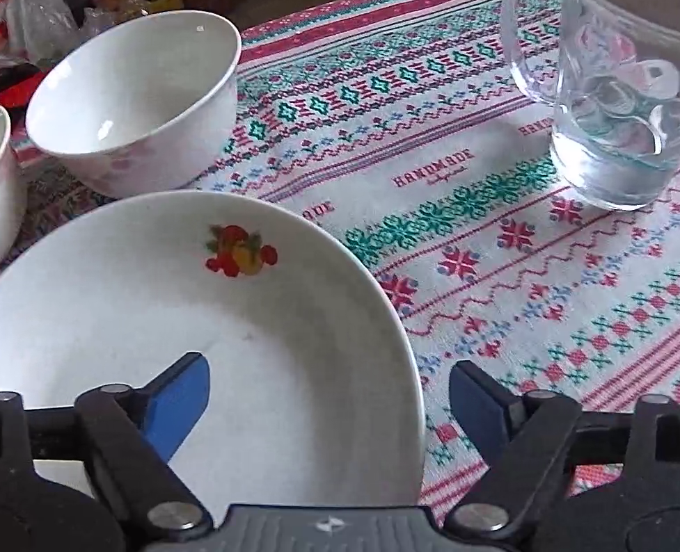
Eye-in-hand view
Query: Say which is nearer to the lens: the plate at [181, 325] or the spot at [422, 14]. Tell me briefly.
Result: The plate at [181, 325] is nearer the lens.
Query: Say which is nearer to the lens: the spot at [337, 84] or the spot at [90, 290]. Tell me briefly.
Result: The spot at [90, 290] is nearer the lens.
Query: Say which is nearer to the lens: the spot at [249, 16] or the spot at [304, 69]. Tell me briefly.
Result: The spot at [304, 69] is nearer the lens.
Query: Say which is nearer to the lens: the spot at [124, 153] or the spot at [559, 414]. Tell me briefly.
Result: The spot at [559, 414] is nearer the lens.
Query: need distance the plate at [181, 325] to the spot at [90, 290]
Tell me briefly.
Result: They're about 4.3 cm apart.
